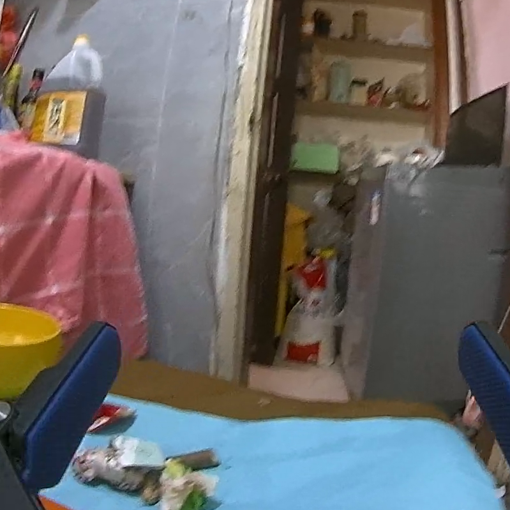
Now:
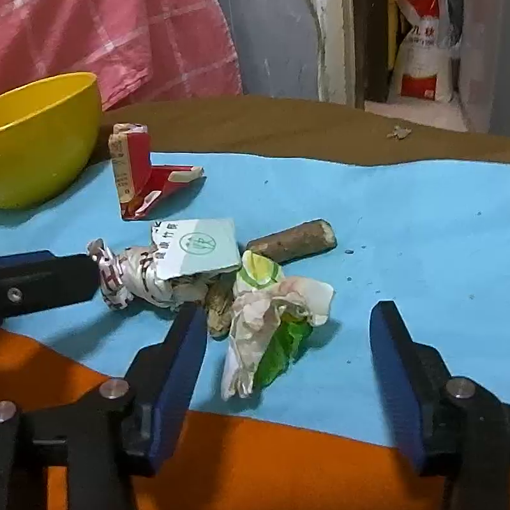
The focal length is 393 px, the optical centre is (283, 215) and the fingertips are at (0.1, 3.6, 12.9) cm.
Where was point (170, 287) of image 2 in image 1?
[123, 472]
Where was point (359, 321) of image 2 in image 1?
[234, 500]
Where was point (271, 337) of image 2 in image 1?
[185, 498]
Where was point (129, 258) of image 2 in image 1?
[98, 452]
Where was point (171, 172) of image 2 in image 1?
[115, 408]
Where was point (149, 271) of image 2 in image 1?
[111, 461]
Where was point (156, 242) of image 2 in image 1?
[115, 447]
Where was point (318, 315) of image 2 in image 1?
[210, 490]
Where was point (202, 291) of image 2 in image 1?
[141, 478]
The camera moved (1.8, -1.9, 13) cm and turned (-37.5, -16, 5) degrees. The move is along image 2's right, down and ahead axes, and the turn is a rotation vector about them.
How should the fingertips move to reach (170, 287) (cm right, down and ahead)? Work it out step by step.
Match in image 1: (123, 472)
Lens distortion: too large to triangulate
Depth by eye ≈ 14.4 cm
Right of the camera ≈ -4.3 cm
Down from the camera ≈ 2.8 cm
Offset = (right, down, depth) - fingertips = (-4.3, 2.8, 14.4) - (0.1, 3.6, 12.9) = (-4.4, -0.8, 1.5) cm
Would the fingertips close on that exact spot? no
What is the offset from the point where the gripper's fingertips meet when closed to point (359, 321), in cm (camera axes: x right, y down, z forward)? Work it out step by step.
Match in image 1: (234, 500)
Lens distortion: too large to triangulate
Depth by eye ≈ 14.1 cm
Right of the camera ≈ 2.8 cm
Down from the camera ≈ 4.0 cm
Offset = (right, down, depth) - fingertips = (2.8, 4.0, 14.1) - (0.1, 3.6, 12.9) = (2.7, 0.4, 1.2) cm
Would the fingertips close on that exact spot? maybe
